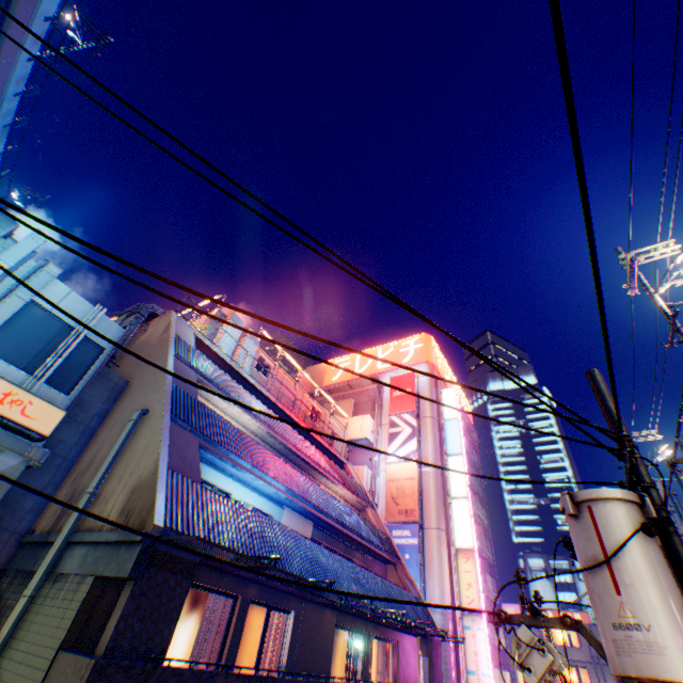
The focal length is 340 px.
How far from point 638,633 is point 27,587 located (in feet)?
37.0

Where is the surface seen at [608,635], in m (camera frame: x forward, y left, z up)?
(3.32, -2.60, -2.86)

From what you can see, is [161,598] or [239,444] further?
[239,444]

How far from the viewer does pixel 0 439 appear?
23.5 feet

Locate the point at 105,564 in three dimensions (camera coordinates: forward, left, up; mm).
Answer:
(6848, 4740, -4462)

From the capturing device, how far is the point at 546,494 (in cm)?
6744

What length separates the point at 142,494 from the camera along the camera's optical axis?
25.5 feet

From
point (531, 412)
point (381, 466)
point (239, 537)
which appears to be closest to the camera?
point (239, 537)

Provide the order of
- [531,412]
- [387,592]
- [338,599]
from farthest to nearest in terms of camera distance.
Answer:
[531,412]
[387,592]
[338,599]

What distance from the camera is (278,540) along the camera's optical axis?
10.5 meters

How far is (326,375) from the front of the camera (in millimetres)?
41000

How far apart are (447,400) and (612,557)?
2985 centimetres

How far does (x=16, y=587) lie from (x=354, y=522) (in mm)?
13371

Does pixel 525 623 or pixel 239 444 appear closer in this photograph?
pixel 525 623

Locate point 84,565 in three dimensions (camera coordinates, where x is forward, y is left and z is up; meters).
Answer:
(7.15, 5.38, -4.68)

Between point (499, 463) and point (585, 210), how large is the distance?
8522cm

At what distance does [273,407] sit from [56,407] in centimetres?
1353

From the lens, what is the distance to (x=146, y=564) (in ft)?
22.0

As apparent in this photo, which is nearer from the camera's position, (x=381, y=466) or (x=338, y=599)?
(x=338, y=599)

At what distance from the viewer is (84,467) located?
10.1 metres

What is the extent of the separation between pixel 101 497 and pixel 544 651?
31.4 ft

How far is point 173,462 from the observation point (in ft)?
29.1

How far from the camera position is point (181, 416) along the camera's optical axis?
1055 centimetres
